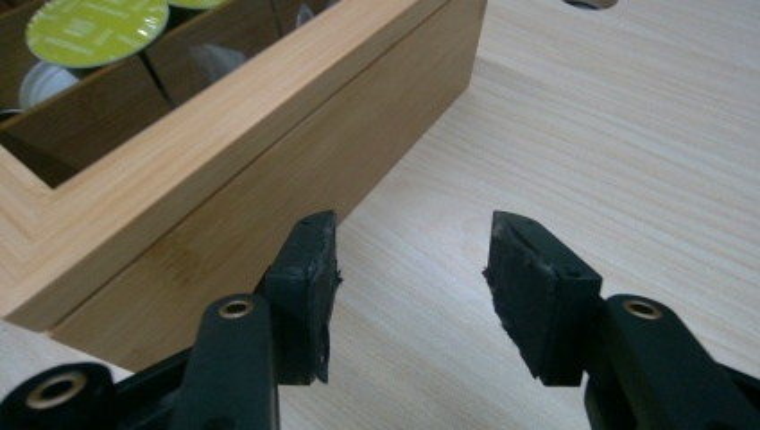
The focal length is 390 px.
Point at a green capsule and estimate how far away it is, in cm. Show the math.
Pixel: (95, 27)
Opposite edges: (25, 34), (160, 34)
Size in the image = 160 - 25 = 135 px
Real size ≈ 5.2 cm
Distance from the camera = focal length × real size / size in the image = 390 × 5.2 / 135 = 15.0 cm
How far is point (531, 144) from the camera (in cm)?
22.6
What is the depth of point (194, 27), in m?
0.164
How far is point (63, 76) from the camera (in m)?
0.174
